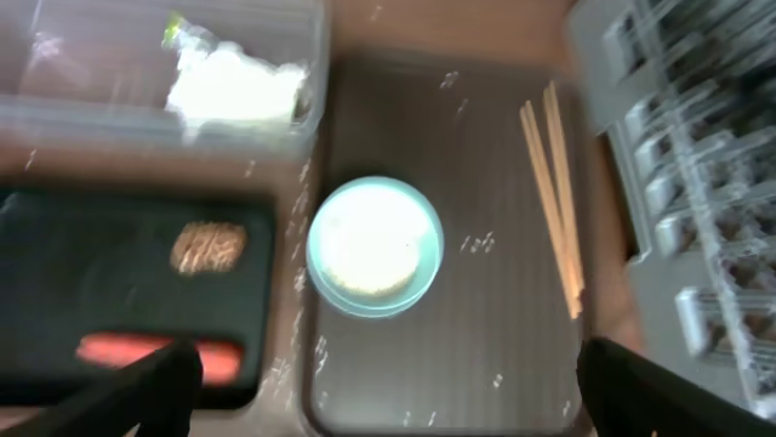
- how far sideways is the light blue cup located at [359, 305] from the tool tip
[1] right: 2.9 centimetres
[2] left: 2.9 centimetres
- [2] left: 2.9 centimetres
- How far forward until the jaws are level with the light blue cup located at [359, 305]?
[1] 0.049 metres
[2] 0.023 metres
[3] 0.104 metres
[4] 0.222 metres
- [4] 0.222 metres
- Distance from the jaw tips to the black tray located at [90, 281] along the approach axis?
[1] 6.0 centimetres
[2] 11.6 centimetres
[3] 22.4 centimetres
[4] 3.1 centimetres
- [3] 22.4 centimetres
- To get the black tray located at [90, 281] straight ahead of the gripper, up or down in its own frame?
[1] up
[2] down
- [2] down
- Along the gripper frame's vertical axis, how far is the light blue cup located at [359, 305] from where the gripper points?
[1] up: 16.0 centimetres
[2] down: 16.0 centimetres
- [2] down: 16.0 centimetres
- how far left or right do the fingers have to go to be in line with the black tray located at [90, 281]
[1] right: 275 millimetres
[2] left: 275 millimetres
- [2] left: 275 millimetres
